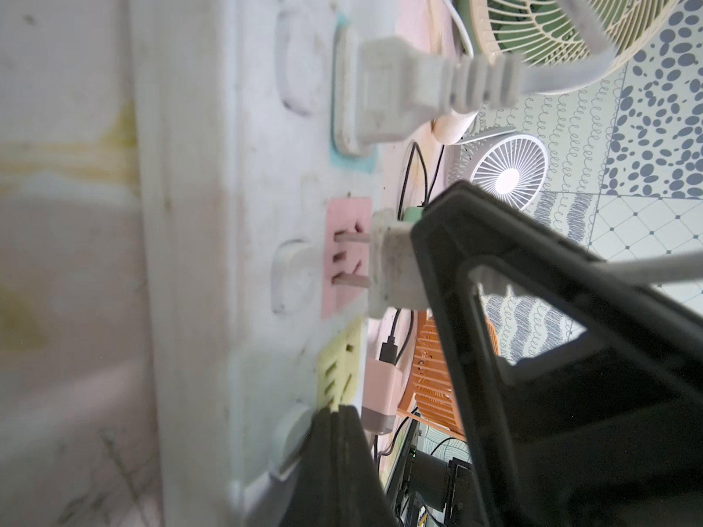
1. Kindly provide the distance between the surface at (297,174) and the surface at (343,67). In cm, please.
2.5 centimeters
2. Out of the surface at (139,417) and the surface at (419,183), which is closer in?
Going with the surface at (139,417).
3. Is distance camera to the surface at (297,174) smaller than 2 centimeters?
No.
